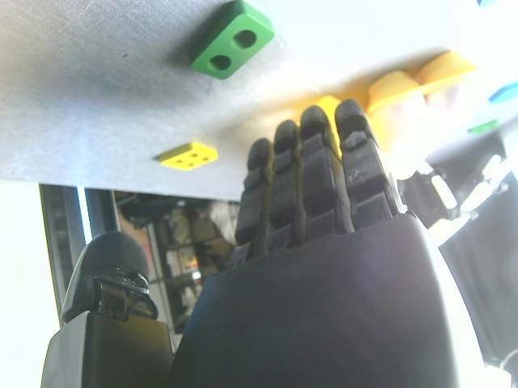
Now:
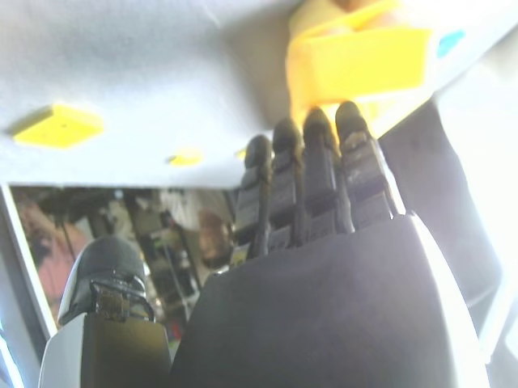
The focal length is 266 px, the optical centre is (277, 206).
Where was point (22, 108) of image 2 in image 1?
[169, 144]
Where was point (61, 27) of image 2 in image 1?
[218, 98]
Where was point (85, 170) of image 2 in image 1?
[185, 186]
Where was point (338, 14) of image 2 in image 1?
[412, 86]
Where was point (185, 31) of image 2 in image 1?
[293, 96]
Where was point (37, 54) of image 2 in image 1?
[196, 112]
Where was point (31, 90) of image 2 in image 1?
[181, 133]
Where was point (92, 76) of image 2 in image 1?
[222, 125]
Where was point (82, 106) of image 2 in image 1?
[206, 143]
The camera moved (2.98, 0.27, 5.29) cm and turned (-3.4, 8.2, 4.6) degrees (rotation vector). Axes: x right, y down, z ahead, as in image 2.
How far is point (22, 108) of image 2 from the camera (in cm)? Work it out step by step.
Same point in image 1: (169, 144)
Lens distortion: too large to triangulate
Depth ≈ 16.8 cm
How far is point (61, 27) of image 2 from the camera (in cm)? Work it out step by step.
Same point in image 1: (218, 98)
Lens distortion: too large to triangulate
Depth ≈ 12.7 cm
